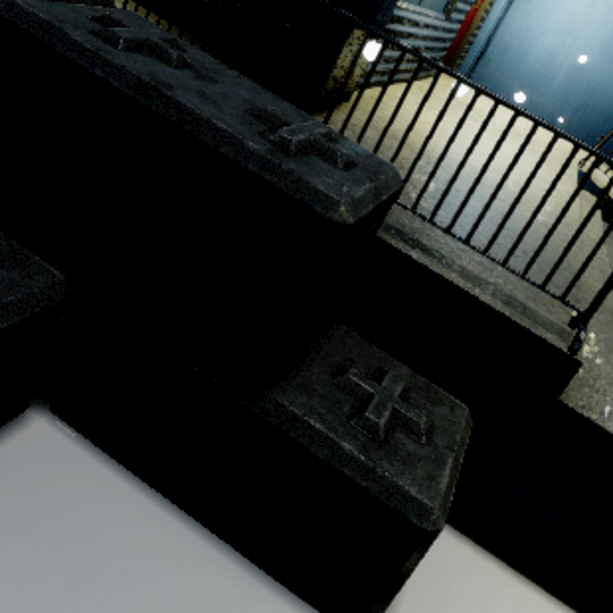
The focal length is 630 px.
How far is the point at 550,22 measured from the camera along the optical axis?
1116 cm

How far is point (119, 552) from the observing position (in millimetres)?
3197

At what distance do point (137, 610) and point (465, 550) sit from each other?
1.92 m

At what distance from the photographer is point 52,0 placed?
3233 mm

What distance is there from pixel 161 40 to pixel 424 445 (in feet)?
8.02

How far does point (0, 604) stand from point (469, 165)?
4.86 m

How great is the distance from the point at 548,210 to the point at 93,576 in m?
4.71

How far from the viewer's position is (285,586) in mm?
3384

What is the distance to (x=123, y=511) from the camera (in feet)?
11.0

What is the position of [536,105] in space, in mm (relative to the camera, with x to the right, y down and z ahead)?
(4702, -4094, 11881)

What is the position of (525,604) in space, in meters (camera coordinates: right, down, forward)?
(1.27, 1.62, 3.89)

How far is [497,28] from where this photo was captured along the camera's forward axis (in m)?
11.6

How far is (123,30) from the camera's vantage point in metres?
3.03

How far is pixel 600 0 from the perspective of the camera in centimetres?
1067

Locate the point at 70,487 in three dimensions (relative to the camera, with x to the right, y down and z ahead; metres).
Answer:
(-1.07, 0.78, 3.34)

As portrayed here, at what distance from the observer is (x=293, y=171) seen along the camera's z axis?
2.65 m
